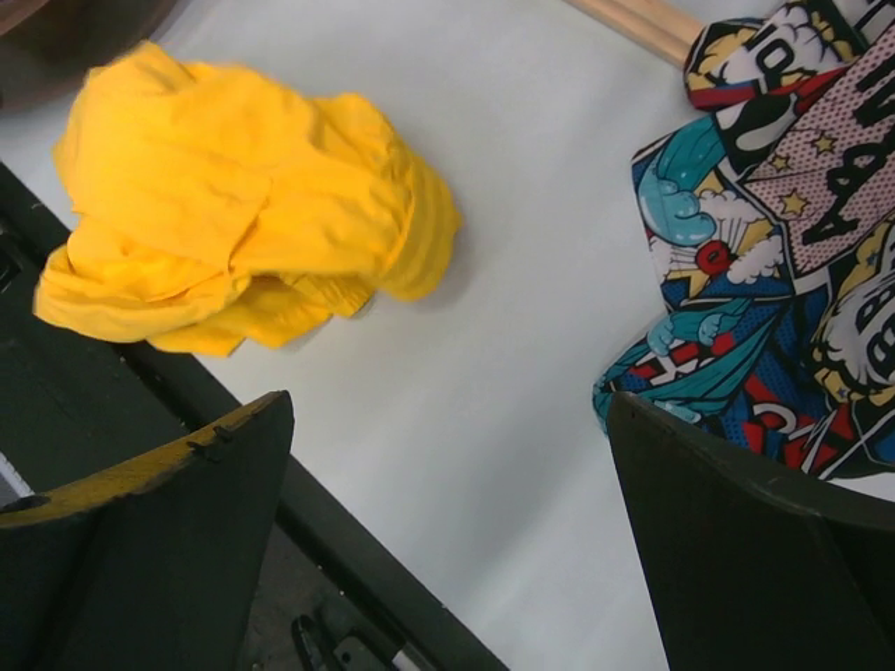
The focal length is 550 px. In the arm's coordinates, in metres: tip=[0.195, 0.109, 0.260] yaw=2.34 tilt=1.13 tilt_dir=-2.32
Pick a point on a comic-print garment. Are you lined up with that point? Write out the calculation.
Comic-print garment: at (765, 201)
Going straight down, the gripper lands at: (493, 445)
Offset right in the picture ≈ 0.204 m
Offset up in the picture ≈ 0.172 m
Picture right, in the arm's axes = (cos(yaw), sin(yaw)) = (cos(2.34), sin(2.34)) = (-0.696, 0.718)
Picture up, in the arm's axes = (-sin(yaw), cos(yaw)) = (-0.718, -0.696)
Move = offset right × picture right + offset up × picture up = 0.204 × (-0.696, 0.718) + 0.172 × (-0.718, -0.696) = (-0.265, 0.027) m
New position = tip + move = (0.195, 0.109) + (-0.265, 0.027) = (-0.070, 0.136) m
Length of the move = √((-0.265)² + 0.027²) = 0.266 m
Lined up (within 0.02 m)? 0.266 ≥ 0.02, so no
